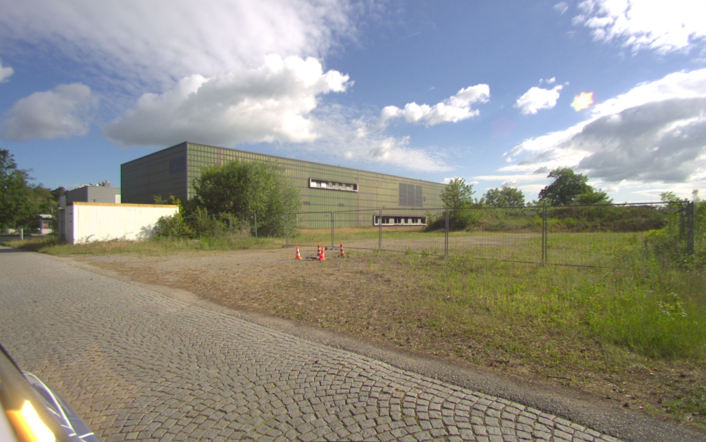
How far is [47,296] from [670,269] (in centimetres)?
1350

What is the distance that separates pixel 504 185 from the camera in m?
77.1

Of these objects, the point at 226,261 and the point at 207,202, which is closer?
the point at 226,261

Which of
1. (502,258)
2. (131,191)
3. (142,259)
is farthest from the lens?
(131,191)

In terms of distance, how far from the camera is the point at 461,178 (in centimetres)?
5474

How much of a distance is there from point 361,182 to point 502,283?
5575 cm

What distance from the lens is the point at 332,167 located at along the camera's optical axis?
57.6 meters

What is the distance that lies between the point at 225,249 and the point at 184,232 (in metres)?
7.50

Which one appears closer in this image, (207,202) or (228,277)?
(228,277)

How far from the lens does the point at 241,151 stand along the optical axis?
45.8m

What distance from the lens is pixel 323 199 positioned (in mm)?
56131

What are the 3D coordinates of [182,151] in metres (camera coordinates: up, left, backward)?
(7.46, 18.52, -41.28)

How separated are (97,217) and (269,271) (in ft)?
58.1

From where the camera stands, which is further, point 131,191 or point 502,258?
point 131,191

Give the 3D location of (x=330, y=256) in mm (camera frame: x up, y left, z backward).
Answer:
(-1299, 636, -13492)

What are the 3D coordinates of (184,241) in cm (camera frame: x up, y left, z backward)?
(-137, 1062, -2388)

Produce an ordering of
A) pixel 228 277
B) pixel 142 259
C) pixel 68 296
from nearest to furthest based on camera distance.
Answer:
pixel 68 296, pixel 228 277, pixel 142 259

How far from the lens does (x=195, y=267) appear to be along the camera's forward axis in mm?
12089

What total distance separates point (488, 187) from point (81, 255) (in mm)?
72103

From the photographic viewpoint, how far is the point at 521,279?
26.9ft

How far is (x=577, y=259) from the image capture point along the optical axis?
11.3 m

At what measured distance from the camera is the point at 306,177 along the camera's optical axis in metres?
53.8

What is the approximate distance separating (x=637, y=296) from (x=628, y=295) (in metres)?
0.20
